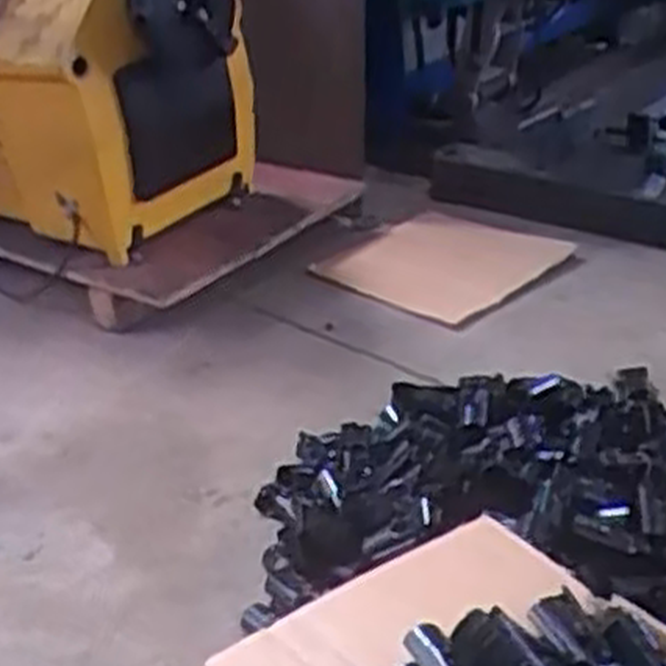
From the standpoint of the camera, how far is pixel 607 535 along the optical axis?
0.981 m

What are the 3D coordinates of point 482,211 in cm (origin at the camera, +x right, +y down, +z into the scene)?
(22.4, -18.2, 170.1)

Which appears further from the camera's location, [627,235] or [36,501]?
[627,235]

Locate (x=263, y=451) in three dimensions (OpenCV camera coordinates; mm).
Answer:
(-76, 130, 1242)

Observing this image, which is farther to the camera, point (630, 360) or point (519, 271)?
point (519, 271)

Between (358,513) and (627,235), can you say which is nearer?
(358,513)

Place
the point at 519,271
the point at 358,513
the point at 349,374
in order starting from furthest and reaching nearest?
the point at 519,271
the point at 349,374
the point at 358,513

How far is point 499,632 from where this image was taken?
706 millimetres

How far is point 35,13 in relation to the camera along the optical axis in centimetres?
143.1

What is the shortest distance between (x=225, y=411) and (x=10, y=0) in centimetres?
59.3

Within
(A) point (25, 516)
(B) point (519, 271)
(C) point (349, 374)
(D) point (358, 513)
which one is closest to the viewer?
(D) point (358, 513)

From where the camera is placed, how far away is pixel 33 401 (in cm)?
141.6

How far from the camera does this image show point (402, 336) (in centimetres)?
141.6

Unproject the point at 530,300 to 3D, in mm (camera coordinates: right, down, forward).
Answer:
(251, -40, 1435)

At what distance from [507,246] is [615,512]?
73.6 cm

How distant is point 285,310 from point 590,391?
49.3 centimetres

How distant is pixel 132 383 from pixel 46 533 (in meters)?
0.285

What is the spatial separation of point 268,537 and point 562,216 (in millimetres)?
779

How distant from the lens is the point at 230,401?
1365 mm

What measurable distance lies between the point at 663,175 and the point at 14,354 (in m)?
0.941

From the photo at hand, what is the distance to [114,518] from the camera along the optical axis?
119.3cm

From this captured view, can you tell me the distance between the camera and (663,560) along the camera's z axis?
95.3 centimetres

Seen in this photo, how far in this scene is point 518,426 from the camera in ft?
3.678
